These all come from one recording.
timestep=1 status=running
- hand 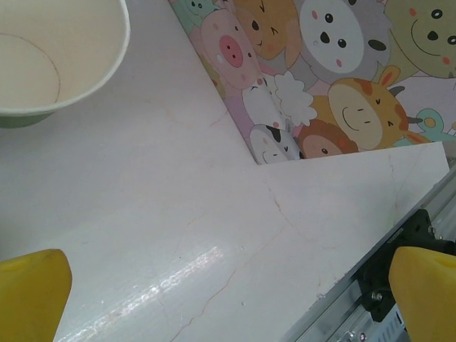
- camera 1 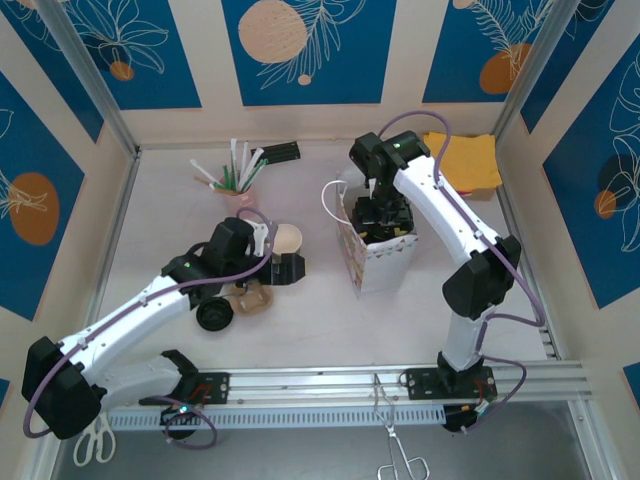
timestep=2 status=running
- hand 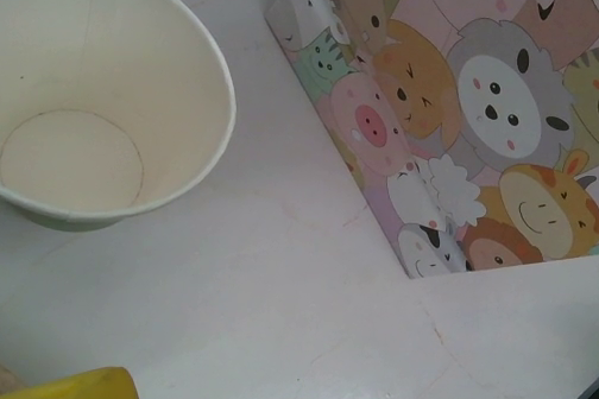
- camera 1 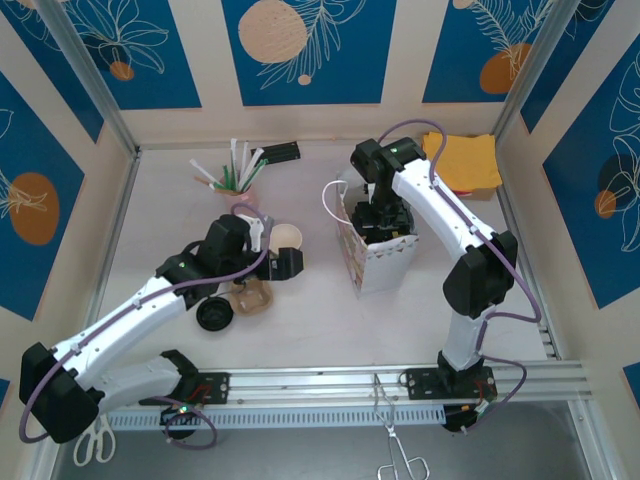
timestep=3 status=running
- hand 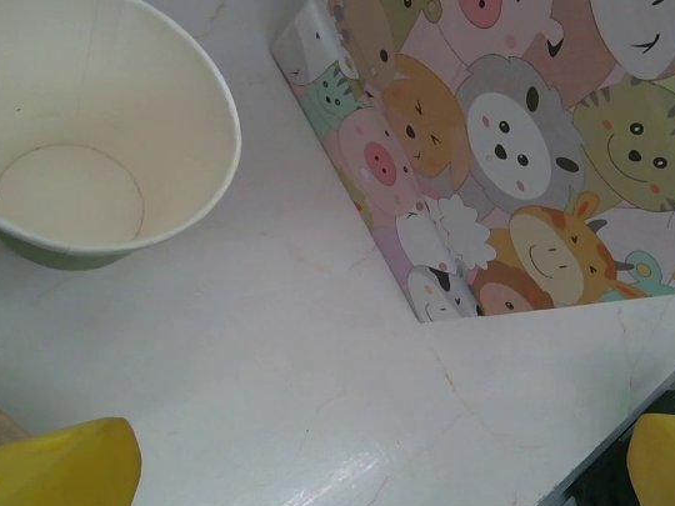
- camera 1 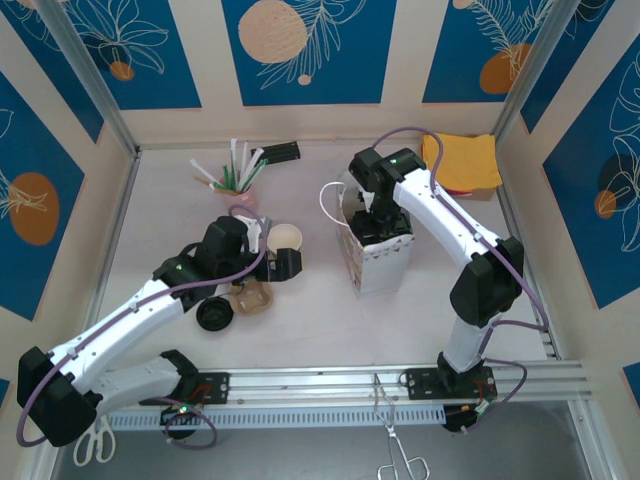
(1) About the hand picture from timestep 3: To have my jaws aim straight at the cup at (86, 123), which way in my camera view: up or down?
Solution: Up.
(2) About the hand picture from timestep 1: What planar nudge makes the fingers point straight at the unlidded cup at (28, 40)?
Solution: Left: 0.135 m, up: 0.043 m.
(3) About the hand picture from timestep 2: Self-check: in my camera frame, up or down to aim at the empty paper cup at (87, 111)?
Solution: Up.
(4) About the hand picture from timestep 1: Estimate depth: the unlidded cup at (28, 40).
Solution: Approximately 0.215 m.
